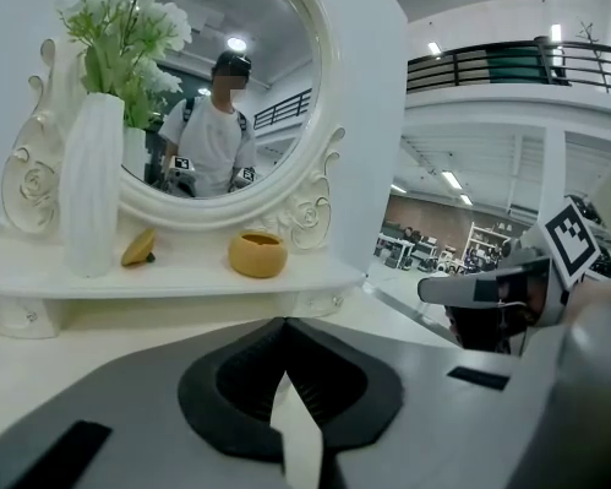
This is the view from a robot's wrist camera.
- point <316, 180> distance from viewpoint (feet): 1.3
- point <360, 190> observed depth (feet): 1.9
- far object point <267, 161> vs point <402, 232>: point <402, 232>
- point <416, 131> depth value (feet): 8.8
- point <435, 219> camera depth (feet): 17.6
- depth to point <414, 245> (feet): 19.4
